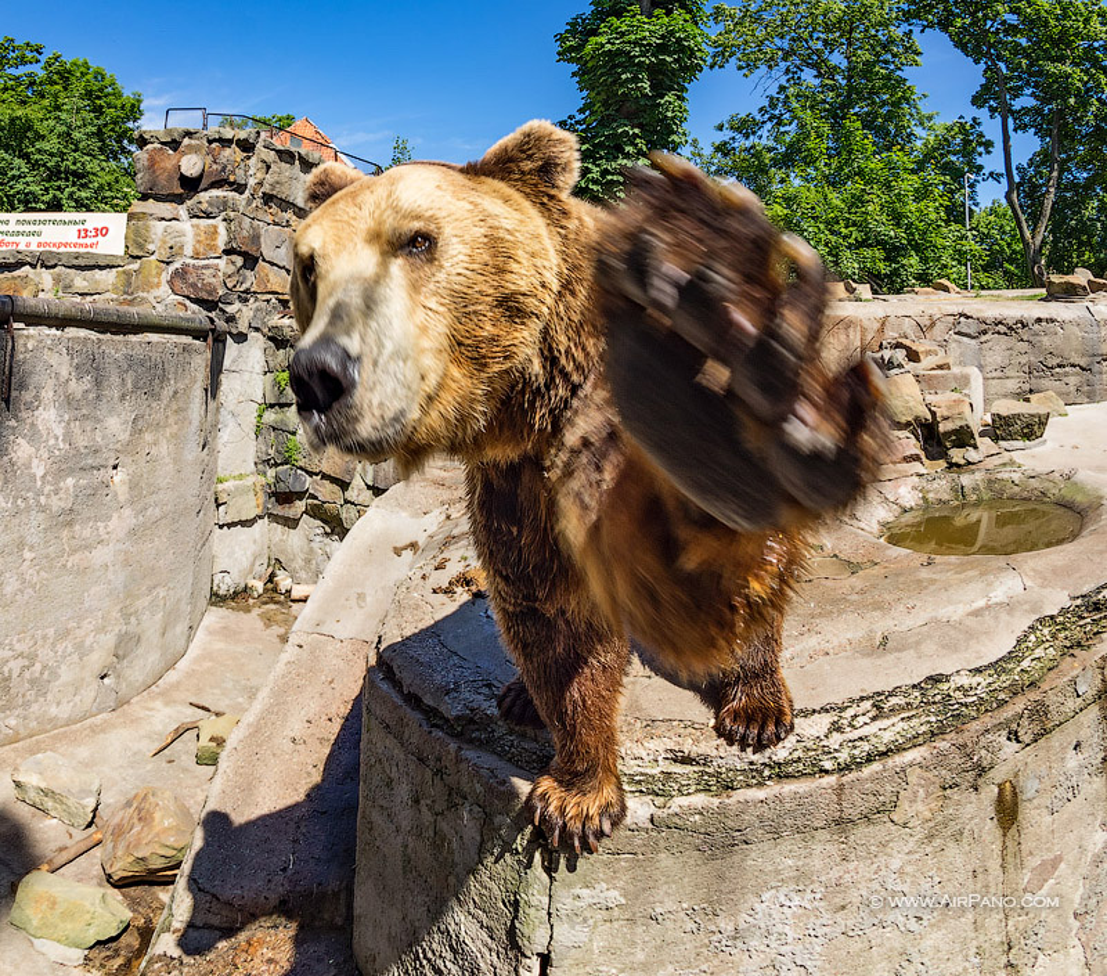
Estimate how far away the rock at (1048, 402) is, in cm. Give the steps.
Opposite edges: (1027, 395), (1066, 416)
Physical size ≈ 35.7 cm
Size in pixels = √((1066 − 1027)² + (416 − 395)²) = 44 px
Focal length ≈ 780 px
Depth = focal length × physical size ÷ size in pixels = 780 × 35.7 ÷ 44 = 632.9 cm
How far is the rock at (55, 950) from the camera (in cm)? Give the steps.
Opposite edges: (29, 940), (85, 956)
Physical size ≈ 26.0 cm
Size in pixels = √((85 − 29)² + (956 − 940)²) = 58 px
Depth = focal length × physical size ÷ size in pixels = 780 × 26.0 ÷ 58 = 349.7 cm
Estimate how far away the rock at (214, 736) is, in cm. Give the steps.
Opposite edges: (225, 714), (199, 765)
Physical size ≈ 37.3 cm
Size in pixels = √((225 − 199)² + (765 − 714)²) = 57 px
Depth = focal length × physical size ÷ size in pixels = 780 × 37.3 ÷ 57 = 510.4 cm
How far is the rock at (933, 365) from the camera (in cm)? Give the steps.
Opposite edges: (910, 367), (951, 361)
Physical size ≈ 33.5 cm
Size in pixels = √((951 − 910)² + (367 − 361)²) = 41 px
Depth = focal length × physical size ÷ size in pixels = 780 × 33.5 ÷ 41 = 637.3 cm
